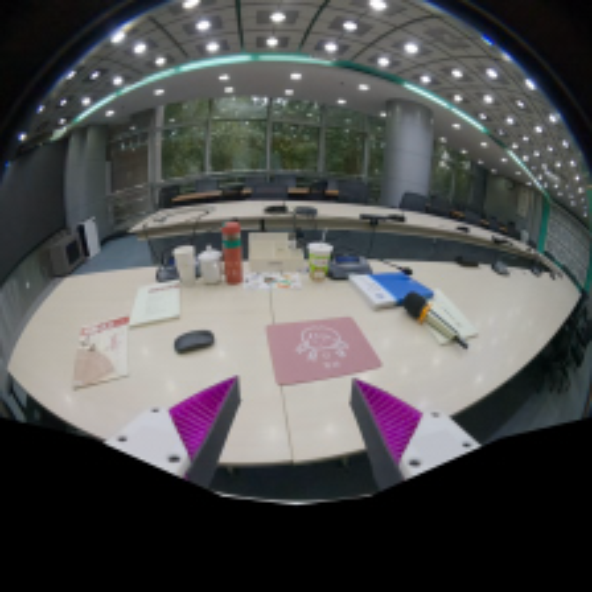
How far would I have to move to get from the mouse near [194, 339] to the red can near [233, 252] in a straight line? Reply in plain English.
About 355 mm.

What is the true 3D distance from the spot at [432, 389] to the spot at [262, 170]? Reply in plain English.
About 5491 mm.

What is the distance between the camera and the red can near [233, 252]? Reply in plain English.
About 776 mm.

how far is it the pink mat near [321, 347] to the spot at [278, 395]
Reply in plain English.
~176 mm

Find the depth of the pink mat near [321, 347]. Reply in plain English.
571 mm, roughly.

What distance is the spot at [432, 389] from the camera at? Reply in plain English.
Close to 444 mm.

